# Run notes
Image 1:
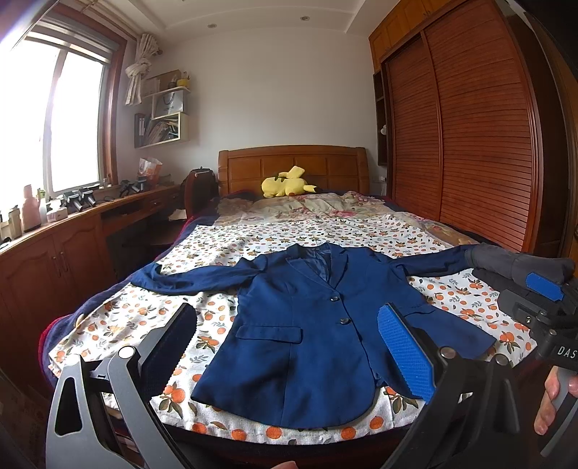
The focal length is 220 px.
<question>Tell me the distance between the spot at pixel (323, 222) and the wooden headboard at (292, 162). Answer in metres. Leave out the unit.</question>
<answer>1.0</answer>
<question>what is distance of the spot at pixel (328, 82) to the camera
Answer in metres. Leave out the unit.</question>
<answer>1.9</answer>
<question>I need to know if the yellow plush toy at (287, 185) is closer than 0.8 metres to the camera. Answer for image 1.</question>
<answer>no</answer>
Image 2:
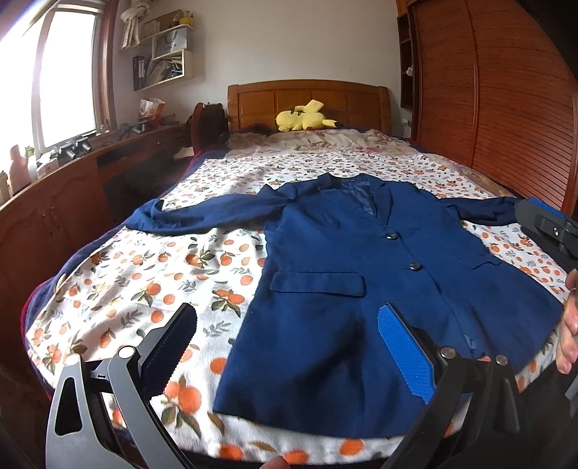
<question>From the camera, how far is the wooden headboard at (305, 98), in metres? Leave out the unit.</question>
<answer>1.7</answer>
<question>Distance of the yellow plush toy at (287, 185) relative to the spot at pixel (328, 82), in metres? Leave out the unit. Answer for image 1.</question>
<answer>1.3</answer>
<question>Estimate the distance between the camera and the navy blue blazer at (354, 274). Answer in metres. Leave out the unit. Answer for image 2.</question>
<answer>0.3</answer>
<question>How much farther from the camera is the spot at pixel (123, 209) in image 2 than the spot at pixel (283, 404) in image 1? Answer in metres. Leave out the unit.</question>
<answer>0.8</answer>
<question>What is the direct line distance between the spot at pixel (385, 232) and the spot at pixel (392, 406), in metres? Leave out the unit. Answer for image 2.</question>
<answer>0.3</answer>
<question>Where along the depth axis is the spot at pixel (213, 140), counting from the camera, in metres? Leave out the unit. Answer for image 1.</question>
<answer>2.0</answer>
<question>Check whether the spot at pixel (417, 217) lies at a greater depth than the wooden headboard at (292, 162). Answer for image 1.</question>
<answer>no</answer>
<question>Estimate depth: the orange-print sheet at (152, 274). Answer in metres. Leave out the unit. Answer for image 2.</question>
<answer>0.3</answer>
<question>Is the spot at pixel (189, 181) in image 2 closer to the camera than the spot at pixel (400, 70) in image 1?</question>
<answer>yes</answer>
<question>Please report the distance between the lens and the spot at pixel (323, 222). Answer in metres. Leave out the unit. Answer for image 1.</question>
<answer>1.3</answer>
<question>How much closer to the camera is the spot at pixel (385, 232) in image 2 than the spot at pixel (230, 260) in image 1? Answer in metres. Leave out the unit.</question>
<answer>0.4</answer>
